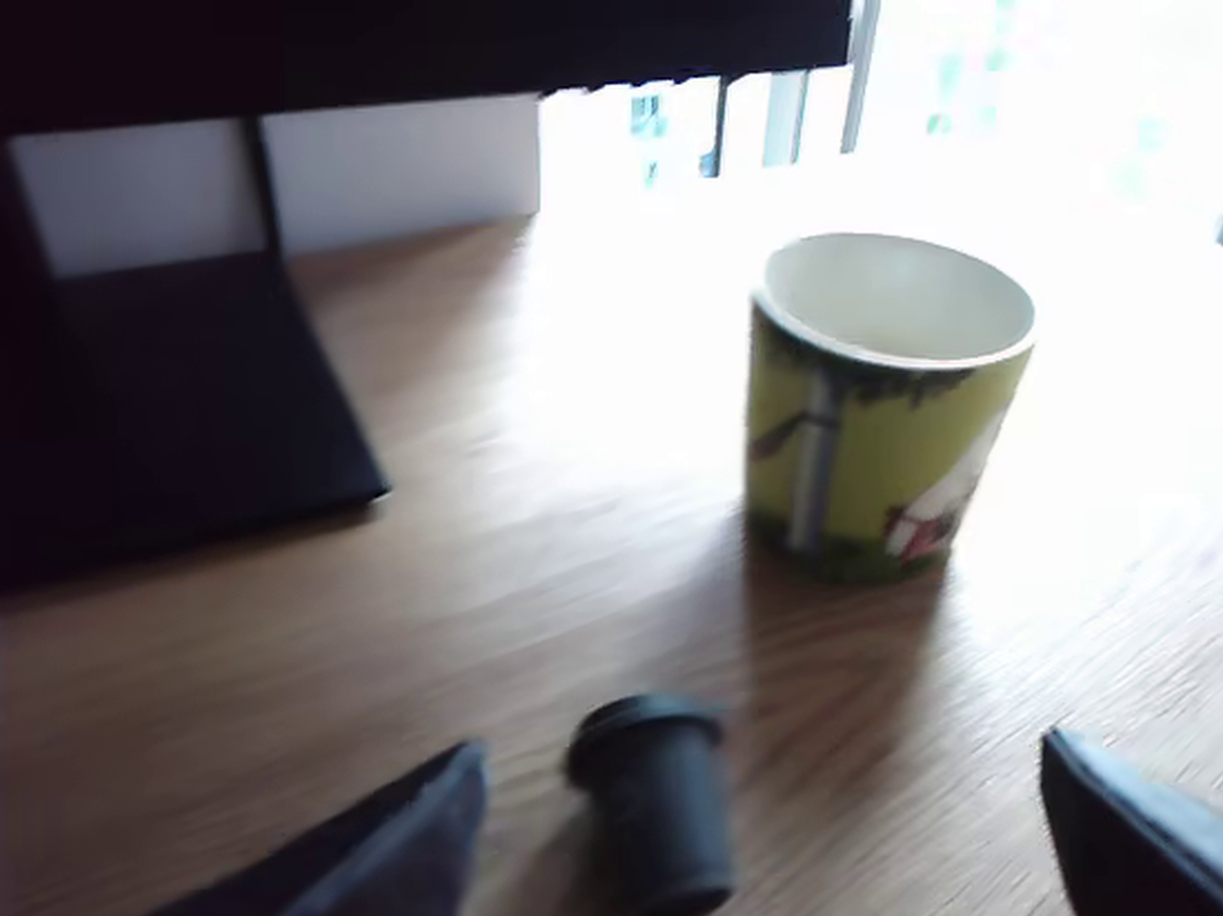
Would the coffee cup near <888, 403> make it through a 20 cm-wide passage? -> Yes.
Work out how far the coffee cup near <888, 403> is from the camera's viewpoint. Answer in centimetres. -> The camera is 26.1 cm from the coffee cup near <888, 403>.
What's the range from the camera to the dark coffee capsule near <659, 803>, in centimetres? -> Estimated at 21.4 cm.
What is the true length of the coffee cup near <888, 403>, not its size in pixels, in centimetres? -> Maybe 10.6 cm.
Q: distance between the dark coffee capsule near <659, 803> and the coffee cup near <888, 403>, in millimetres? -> Just about 117 mm.
